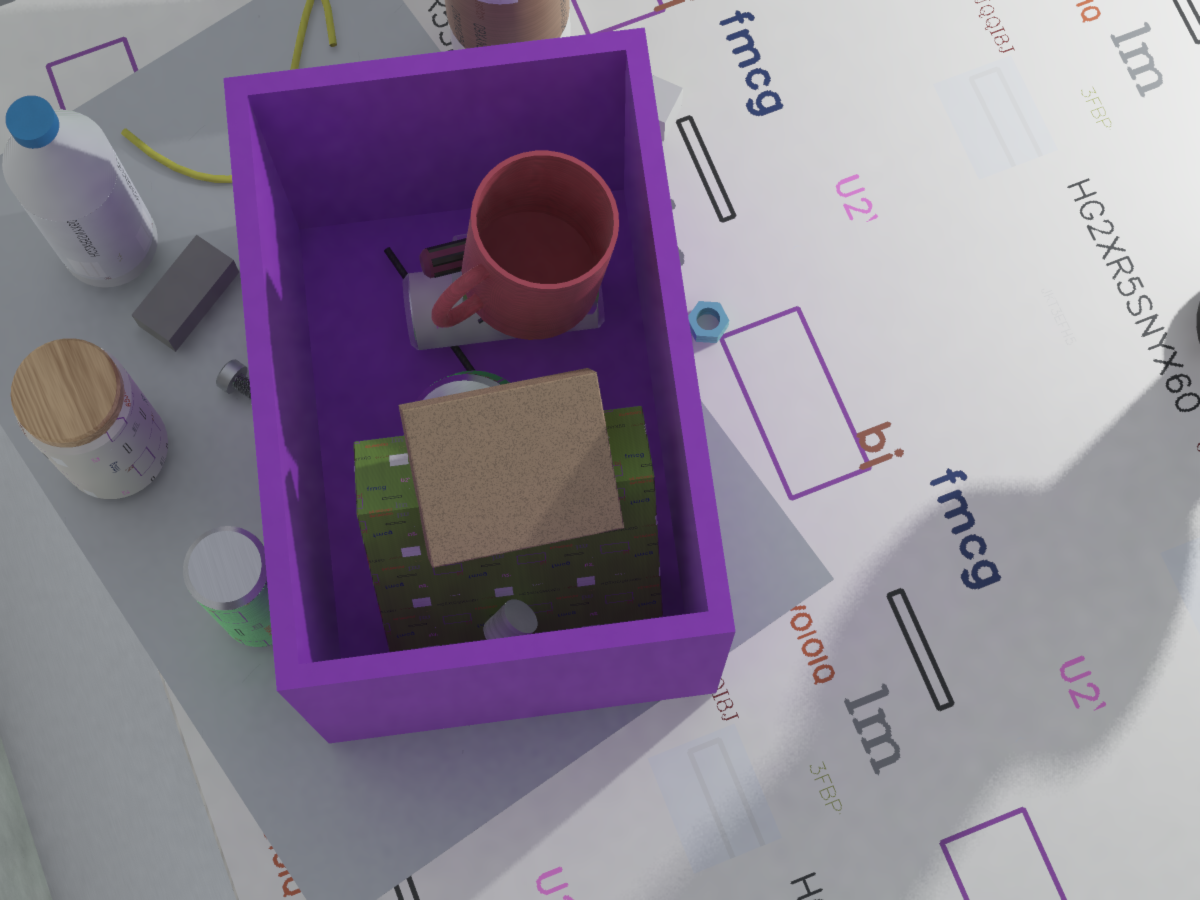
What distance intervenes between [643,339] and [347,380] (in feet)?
0.68

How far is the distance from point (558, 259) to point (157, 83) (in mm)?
389

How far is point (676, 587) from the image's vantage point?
1381mm

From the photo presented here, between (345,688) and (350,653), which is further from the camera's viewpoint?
(350,653)

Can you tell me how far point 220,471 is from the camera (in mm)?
1408

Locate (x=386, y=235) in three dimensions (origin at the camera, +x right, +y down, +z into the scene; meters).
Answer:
(-0.152, -0.153, 1.452)

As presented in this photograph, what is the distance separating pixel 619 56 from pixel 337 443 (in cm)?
34.2

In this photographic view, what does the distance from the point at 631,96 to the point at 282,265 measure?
0.830 feet

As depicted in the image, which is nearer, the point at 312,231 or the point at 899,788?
the point at 899,788

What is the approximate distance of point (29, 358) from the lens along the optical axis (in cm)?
128.6

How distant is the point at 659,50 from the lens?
58.82 inches

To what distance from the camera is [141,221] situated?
1406 millimetres

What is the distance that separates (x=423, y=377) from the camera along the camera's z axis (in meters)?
1.42

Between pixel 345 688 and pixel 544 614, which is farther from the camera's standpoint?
pixel 544 614

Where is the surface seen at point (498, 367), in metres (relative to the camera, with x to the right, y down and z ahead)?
(-0.071, -0.058, 1.424)

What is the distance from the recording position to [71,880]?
2012 mm

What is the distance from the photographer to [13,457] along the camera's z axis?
213.1cm
